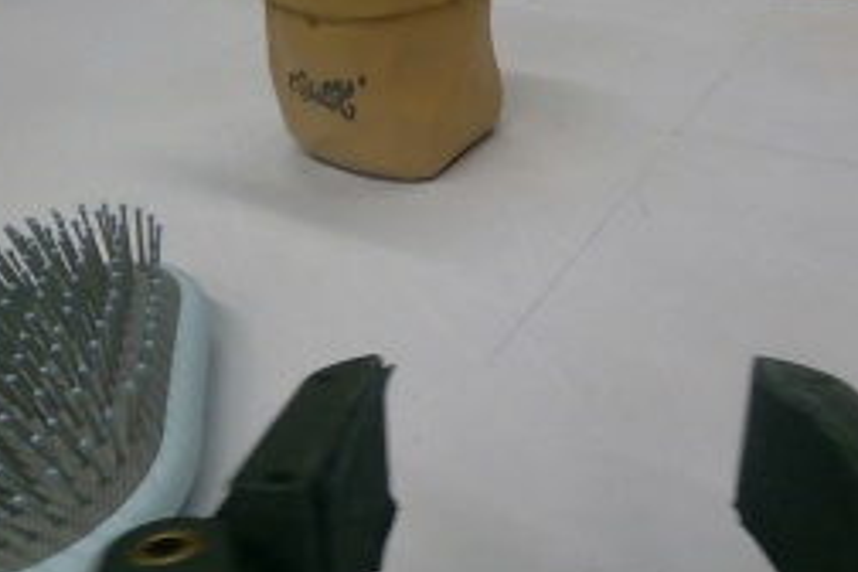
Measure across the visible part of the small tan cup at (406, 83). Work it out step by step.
Actual span ≈ 8.2 cm
Opposite edges: (274, 83), (498, 83)
Span in the image = 498 - 274 = 224 px
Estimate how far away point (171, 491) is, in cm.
16.2
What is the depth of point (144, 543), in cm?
6.9
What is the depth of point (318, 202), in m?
0.270
